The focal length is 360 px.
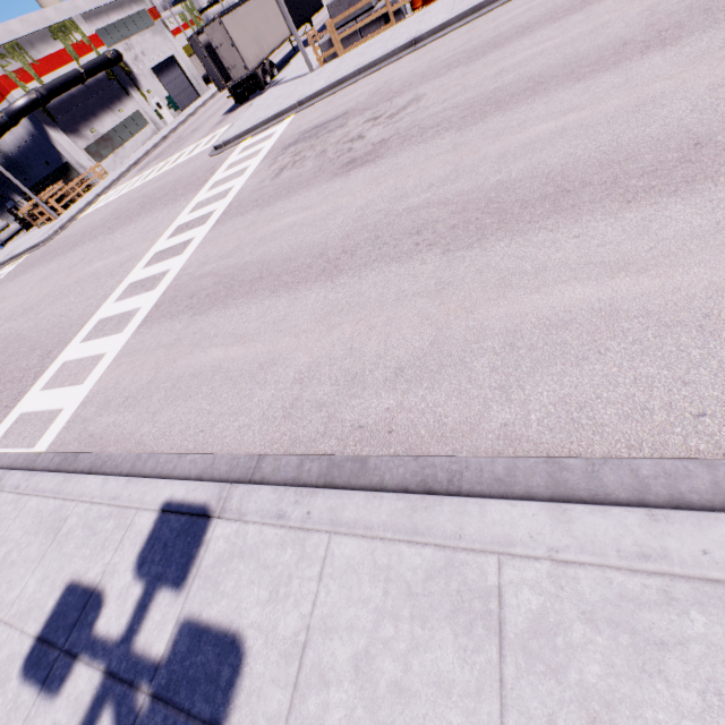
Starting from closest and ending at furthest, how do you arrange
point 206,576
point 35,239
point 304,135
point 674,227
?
point 206,576, point 674,227, point 304,135, point 35,239

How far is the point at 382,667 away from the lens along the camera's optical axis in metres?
2.18

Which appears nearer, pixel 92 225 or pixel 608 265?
pixel 608 265

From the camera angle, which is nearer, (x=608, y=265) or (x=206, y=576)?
(x=206, y=576)

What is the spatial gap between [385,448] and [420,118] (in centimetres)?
804

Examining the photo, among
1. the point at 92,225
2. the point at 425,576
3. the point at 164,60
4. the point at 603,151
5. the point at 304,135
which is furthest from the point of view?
the point at 164,60

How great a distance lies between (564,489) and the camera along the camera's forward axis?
2.50 meters

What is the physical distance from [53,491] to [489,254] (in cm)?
650

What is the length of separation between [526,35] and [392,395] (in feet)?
32.7

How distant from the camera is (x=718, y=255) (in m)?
3.13

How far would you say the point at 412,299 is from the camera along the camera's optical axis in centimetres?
453

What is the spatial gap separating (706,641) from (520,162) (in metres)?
5.65

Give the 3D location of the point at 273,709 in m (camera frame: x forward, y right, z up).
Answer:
(2.29, -0.56, -2.19)

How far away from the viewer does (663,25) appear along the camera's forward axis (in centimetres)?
598

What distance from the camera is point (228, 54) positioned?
21141 millimetres

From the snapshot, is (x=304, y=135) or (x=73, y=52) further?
(x=73, y=52)

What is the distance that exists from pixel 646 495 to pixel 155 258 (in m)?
12.1

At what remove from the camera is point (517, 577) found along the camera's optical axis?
216cm

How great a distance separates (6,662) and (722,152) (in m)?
8.81

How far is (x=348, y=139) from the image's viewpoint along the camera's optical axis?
31.4ft

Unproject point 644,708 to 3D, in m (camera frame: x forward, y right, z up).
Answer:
(1.66, 1.29, -1.59)

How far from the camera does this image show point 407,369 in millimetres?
3871

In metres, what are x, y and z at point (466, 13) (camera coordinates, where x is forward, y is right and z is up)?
(11.59, 3.32, 11.18)
